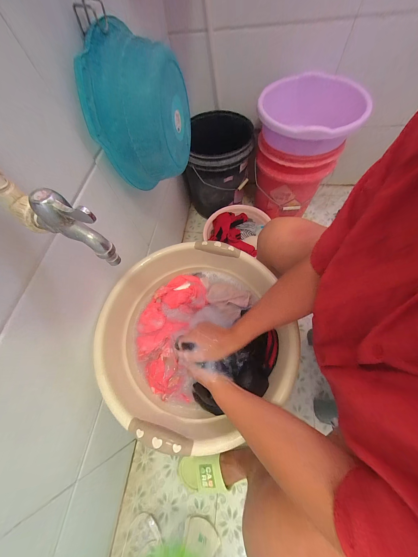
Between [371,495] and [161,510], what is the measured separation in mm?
776

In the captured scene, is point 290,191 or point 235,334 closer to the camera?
point 235,334

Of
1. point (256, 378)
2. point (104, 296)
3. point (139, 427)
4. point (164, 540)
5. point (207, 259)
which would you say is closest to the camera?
point (139, 427)

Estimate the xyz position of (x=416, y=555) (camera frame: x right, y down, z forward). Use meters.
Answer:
(0.126, 0.168, 0.118)

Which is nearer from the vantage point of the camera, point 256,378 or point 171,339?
point 256,378

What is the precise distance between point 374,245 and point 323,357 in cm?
20.9

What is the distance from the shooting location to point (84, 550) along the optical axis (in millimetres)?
531

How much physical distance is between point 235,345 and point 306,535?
0.779 ft

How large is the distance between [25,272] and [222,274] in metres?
0.409

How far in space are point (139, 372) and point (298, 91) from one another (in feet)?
3.611

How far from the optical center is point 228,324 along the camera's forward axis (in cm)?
50.4

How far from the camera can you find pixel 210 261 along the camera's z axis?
1.734 ft

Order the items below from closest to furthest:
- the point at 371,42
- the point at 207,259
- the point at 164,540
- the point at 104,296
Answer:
the point at 104,296
the point at 207,259
the point at 164,540
the point at 371,42

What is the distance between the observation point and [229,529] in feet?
1.954

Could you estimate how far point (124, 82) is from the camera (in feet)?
1.122

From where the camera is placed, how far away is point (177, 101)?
0.437 metres

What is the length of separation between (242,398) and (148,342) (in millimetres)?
278

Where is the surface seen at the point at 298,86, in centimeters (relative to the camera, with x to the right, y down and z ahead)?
(33.2, -71.1, 72.4)

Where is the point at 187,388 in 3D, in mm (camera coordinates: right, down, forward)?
(-50, 262, 463)

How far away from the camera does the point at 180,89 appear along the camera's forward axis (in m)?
0.448

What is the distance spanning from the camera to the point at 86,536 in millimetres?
539

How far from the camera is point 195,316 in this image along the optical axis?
51.8 cm

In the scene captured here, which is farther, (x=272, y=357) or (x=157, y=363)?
(x=157, y=363)
